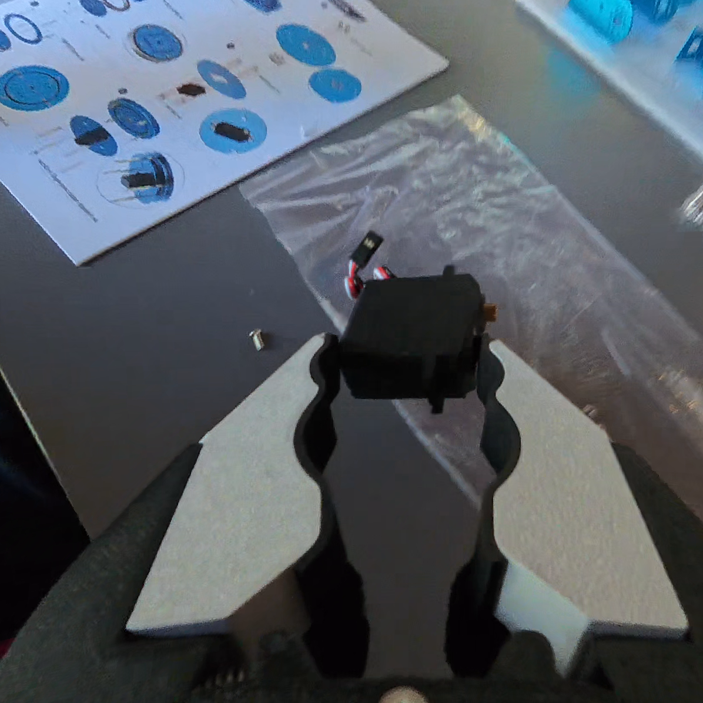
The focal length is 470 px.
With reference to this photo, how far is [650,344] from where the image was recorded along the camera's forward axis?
9.89 inches

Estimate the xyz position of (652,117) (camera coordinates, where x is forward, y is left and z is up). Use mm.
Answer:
(344, -227, 173)

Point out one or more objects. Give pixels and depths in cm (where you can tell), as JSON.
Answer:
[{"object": "loose screw", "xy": [256, 339], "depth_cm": 24.8}, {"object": "clear plastic bag", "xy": [520, 285]}, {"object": "black servo", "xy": [413, 334], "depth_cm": 13.9}, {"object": "printed assembly sheet", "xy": [123, 72], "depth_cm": 34.1}, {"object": "grey table", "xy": [154, 315], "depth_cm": 25.7}]

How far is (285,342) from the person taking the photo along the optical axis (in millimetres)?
251

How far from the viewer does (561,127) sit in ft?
1.099

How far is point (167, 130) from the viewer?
0.319 m

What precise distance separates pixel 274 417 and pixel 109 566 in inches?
1.55

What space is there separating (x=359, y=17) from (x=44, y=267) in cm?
28.7

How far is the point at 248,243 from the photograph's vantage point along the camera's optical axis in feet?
0.920

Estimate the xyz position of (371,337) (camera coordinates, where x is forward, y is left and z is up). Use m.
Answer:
(0.141, -0.007, 0.003)

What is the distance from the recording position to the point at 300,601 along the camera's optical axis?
2.68 inches

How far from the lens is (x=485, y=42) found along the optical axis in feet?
1.238

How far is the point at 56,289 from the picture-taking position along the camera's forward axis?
264 mm
